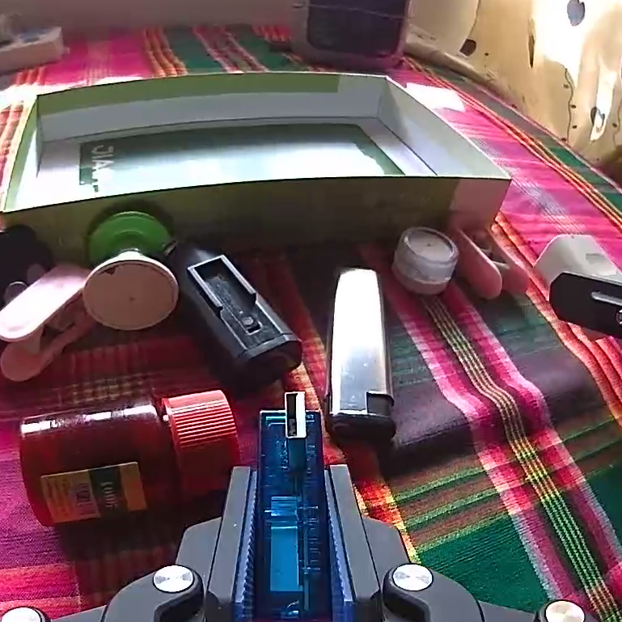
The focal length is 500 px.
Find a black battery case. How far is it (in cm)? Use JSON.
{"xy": [238, 317], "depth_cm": 16.3}
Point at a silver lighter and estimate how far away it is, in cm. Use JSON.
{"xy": [358, 353], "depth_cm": 17.3}
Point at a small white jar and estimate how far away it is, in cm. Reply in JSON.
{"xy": [424, 261], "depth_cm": 20.2}
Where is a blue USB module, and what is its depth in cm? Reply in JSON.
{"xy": [290, 516], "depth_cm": 10.7}
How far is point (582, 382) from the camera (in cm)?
18.7
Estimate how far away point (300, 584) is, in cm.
9.7
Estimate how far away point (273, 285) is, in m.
0.205
